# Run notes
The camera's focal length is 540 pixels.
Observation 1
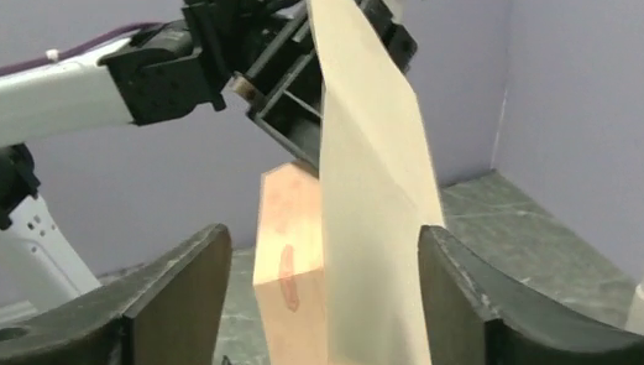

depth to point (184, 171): 88.7 cm
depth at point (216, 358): 77.9 cm
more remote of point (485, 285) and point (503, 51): point (503, 51)
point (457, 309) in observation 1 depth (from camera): 9.6 cm
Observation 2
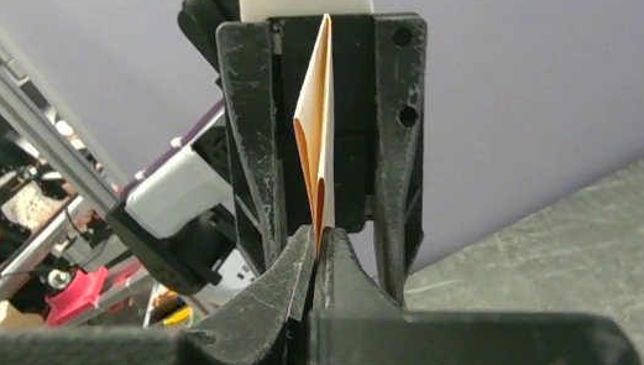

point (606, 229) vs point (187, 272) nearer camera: point (187, 272)
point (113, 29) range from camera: 74.7 cm
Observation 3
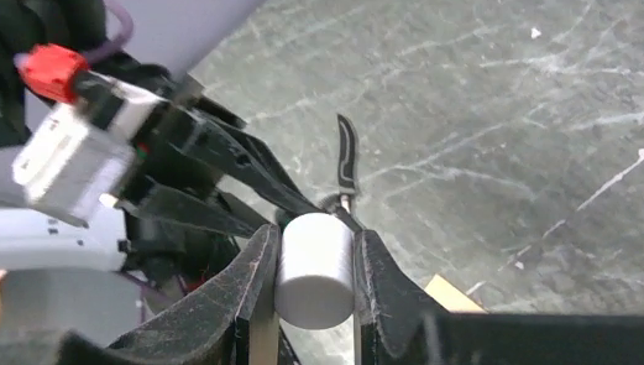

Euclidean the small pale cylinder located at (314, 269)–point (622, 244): 46.8 cm
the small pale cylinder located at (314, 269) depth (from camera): 12.2 cm
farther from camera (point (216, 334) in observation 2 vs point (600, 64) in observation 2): point (600, 64) in observation 2
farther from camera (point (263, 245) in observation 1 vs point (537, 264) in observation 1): point (537, 264) in observation 1
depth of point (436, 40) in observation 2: 74.3 cm
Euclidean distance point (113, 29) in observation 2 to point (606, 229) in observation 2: 75.6 cm
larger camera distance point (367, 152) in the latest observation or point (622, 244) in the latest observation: point (367, 152) in the latest observation
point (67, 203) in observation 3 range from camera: 23.5 cm
